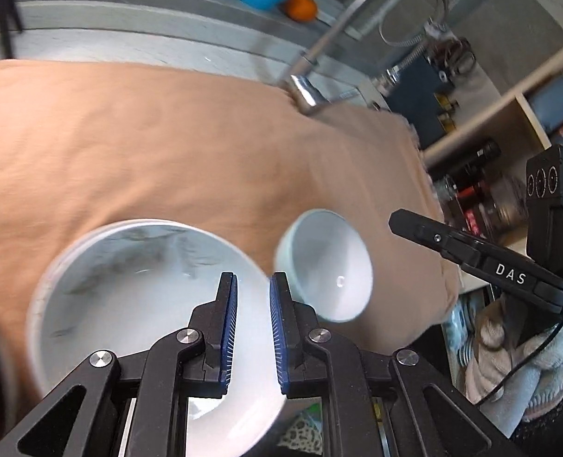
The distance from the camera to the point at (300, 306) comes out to 10.0 cm.
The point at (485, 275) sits 12.9 cm from the camera.
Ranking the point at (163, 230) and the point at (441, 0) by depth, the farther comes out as the point at (441, 0).
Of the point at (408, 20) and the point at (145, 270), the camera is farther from the point at (408, 20).
